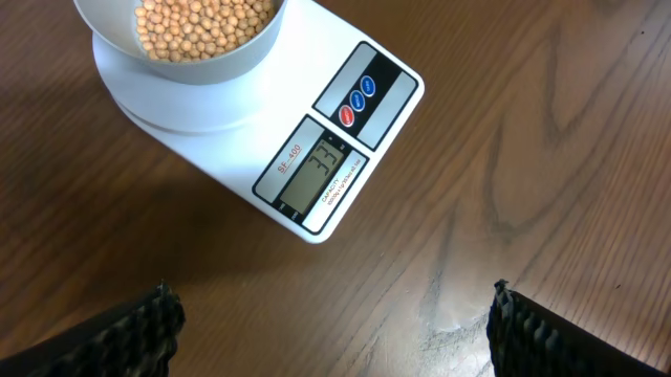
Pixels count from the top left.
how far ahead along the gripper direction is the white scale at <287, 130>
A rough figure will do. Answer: For the fingertips to be even with the white scale at <287, 130>, the arm must advance 16 cm.
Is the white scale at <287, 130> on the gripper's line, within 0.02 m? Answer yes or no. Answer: No
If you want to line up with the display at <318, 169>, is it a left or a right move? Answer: The side of the gripper that the display at <318, 169> is on is the left.
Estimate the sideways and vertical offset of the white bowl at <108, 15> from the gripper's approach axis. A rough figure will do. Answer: The alignment correction needed for the white bowl at <108, 15> in gripper coordinates is 13 cm to the left and 8 cm up.
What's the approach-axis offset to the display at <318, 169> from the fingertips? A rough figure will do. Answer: Moving straight along its axis, the tool tip reaches the level of the display at <318, 169> after 15 cm.
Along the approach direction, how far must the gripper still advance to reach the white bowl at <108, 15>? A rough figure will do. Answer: The axial distance from the jaws to the white bowl at <108, 15> is 15 cm.
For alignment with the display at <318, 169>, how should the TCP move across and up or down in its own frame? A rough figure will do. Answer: The in-plane displacement from the gripper axis to the display at <318, 169> amounts to 1 cm to the left and 2 cm down.
